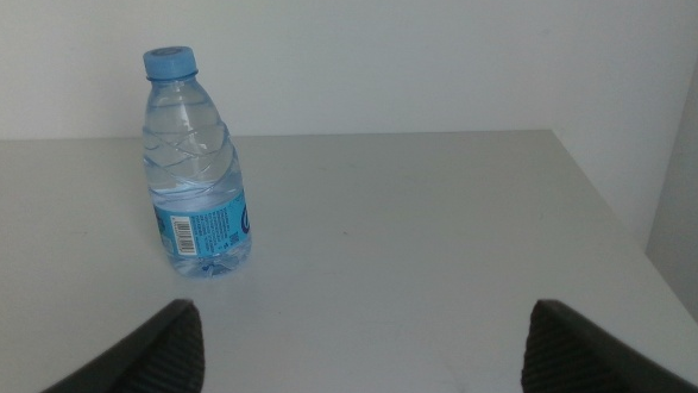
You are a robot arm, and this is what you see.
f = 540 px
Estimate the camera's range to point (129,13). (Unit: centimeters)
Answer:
roughly 56.2 centimeters
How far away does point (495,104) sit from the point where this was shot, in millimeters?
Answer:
roughly 617 millimeters
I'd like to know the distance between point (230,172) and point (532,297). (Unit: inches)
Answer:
roughly 9.0 inches
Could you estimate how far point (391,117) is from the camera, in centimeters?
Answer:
roughly 62.5 centimeters
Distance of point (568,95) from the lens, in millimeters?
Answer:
roughly 612 millimeters
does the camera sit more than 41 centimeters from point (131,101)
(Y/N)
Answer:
Y
